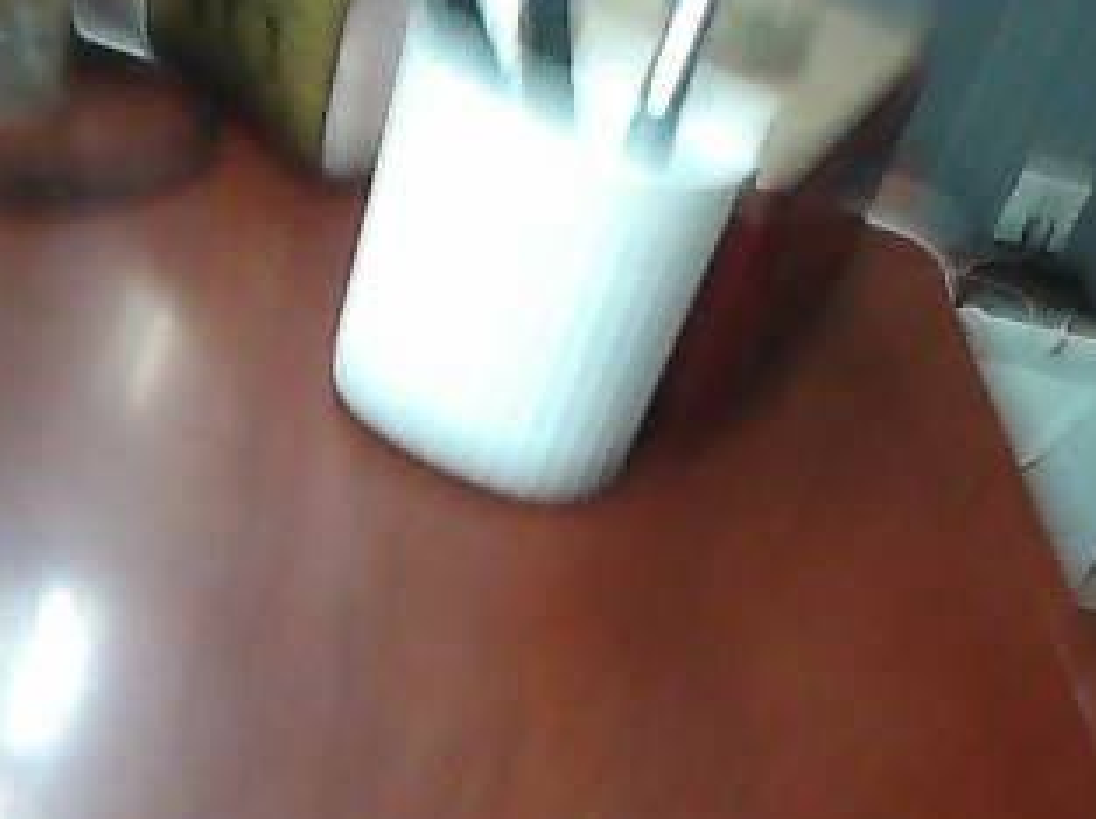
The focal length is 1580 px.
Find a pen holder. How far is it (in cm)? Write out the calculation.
Location: (530, 257)
Endpoints: (365, 217), (678, 332)
Apparent size = √((678 - 365)² + (332 - 217)²) = 333 px
Physical size ≈ 8.3 cm
Depth = focal length × physical size / apparent size = 1580 × 8.3 / 333 = 39.4 cm
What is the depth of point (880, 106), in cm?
48.0
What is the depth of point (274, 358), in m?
0.436
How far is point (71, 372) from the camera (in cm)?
40.5
